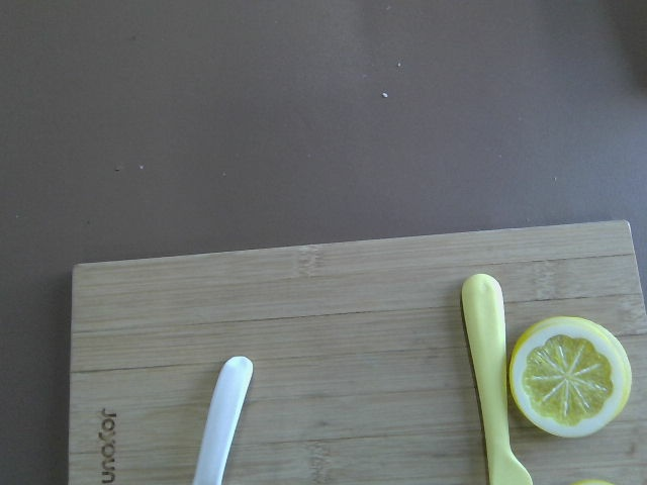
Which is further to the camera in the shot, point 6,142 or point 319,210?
point 6,142

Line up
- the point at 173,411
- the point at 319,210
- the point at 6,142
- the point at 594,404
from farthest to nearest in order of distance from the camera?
the point at 6,142, the point at 319,210, the point at 173,411, the point at 594,404

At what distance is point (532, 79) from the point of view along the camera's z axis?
1.003ft

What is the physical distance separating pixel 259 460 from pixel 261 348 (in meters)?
0.06

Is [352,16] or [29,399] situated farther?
[352,16]

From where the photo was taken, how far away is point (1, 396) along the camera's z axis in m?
0.29

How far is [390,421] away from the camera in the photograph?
0.845 feet

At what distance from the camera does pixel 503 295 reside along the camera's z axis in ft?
0.87

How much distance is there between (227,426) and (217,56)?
0.24 meters

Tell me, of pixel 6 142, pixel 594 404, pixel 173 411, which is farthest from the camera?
pixel 6 142

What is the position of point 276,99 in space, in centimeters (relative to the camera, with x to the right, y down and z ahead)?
(-3.2, -9.5, 31.3)

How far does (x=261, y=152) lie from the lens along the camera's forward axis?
0.31 metres

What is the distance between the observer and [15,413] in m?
0.28

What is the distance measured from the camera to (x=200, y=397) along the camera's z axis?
266 millimetres

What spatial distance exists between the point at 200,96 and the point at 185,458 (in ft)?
0.74

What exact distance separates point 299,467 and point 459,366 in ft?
0.34

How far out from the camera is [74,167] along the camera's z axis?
31.2 cm

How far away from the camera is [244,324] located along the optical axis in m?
0.27

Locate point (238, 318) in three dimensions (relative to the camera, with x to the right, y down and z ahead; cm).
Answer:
(-5.0, 4.5, 27.2)

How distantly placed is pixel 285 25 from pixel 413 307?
210mm

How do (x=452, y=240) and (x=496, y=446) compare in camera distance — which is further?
(x=452, y=240)

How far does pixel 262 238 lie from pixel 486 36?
20.2 centimetres

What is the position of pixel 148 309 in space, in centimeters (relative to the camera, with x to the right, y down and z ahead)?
(-10.4, 4.1, 27.6)
